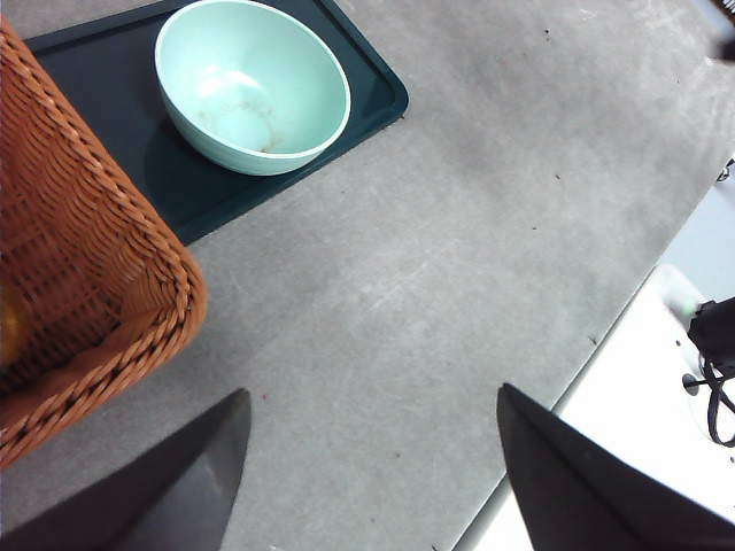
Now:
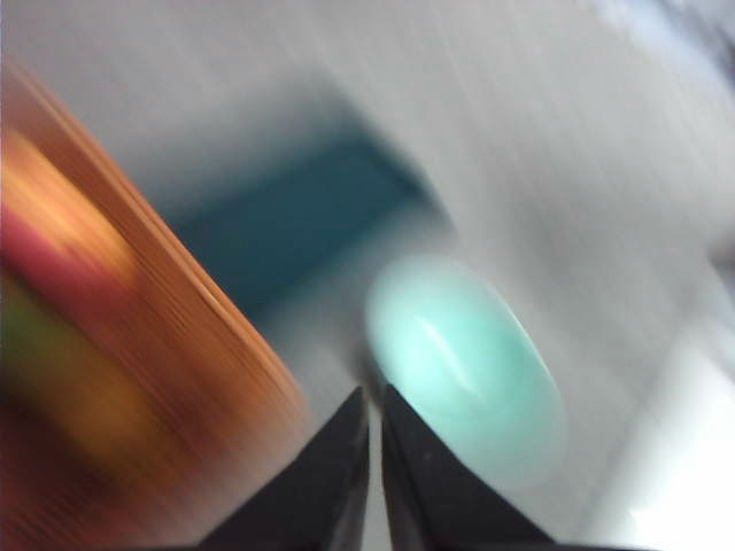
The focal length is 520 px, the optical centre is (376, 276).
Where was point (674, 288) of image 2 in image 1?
[629, 204]
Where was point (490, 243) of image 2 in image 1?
[450, 135]
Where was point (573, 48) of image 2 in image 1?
out of view
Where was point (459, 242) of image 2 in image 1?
[416, 130]
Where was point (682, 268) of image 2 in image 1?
[640, 183]
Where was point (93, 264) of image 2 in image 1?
out of view
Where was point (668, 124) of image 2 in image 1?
[646, 22]
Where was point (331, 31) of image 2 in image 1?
out of view
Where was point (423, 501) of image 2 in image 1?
on the gripper
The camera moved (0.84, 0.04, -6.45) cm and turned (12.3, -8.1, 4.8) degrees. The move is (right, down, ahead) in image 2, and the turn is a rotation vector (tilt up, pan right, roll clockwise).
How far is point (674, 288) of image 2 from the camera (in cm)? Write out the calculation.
Match in image 1: (629, 204)
Lens distortion: small
Without the rotation = (629, 204) rotated by (-12.3, 8.1, -4.8) degrees = (721, 289)
Shift in x = 721 - 674 = 47 px
Pixels from centre = 721 - 376 = 345 px
Depth = (focal length × move right - pixels from centre × move ahead) / shift = (520 × 0.84 - 345 × (-6.45)) / 47 = (436.8 - (-2225.25)) / 47 = 2662.05 / 47 = 56.6 cm
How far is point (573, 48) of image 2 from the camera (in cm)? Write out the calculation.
Match in image 1: out of view, so can't triangulate
Depth by eye ≈ 81.6 cm
